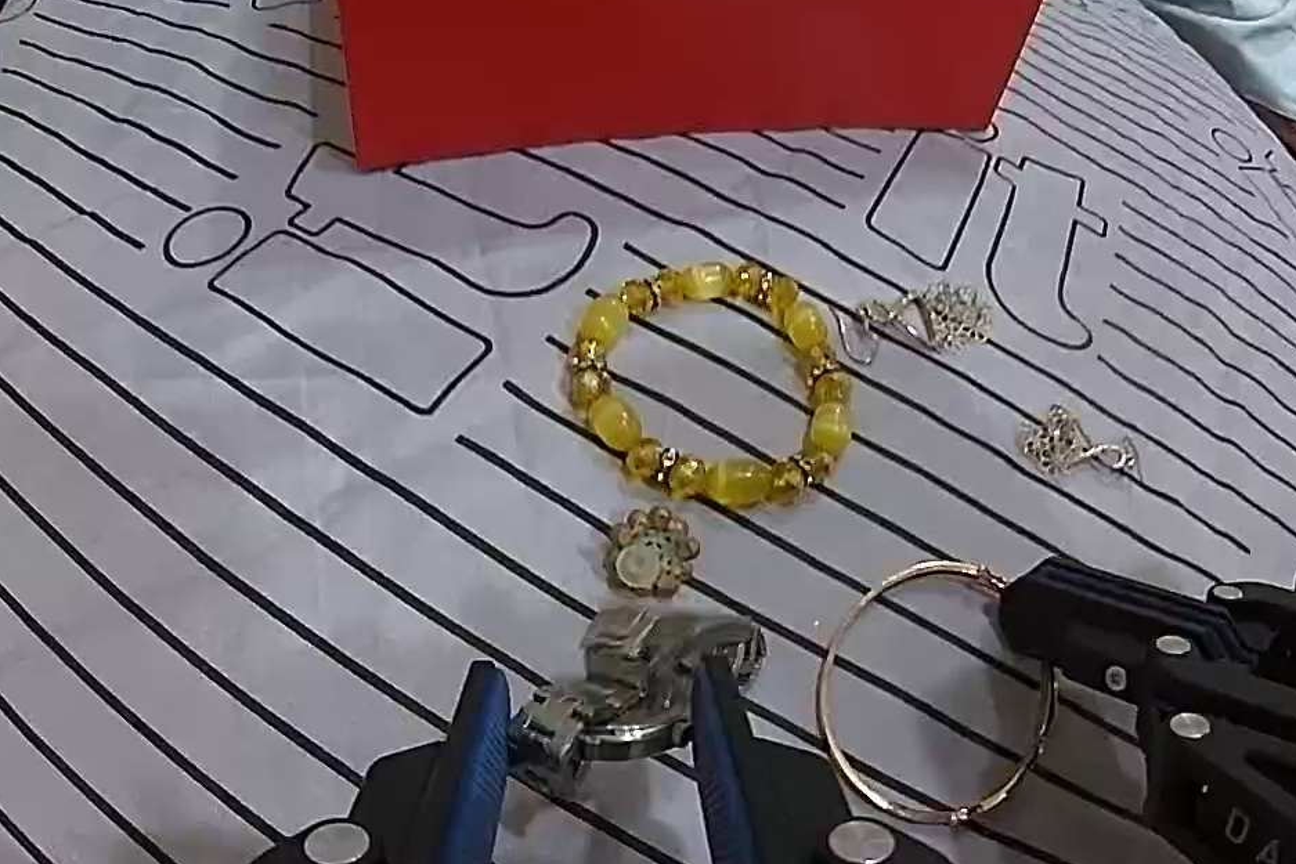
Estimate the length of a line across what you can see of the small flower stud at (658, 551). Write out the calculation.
Actual size ≈ 2.0 cm
Endpoints: (605, 543), (697, 557)
Size in pixels = √((697 - 605)² + (557 - 543)²) = 93 px
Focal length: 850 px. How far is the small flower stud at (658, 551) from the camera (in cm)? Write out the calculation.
Depth = focal length · actual size / size in pixels = 850 · 2.0 / 93 = 18.3 cm
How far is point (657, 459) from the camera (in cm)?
19.0
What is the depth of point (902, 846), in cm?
7.5
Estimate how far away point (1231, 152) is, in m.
0.308
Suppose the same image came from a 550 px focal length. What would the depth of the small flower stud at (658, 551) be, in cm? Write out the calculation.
Depth = focal length · actual size / size in pixels = 550 · 2.0 / 93 = 11.8 cm
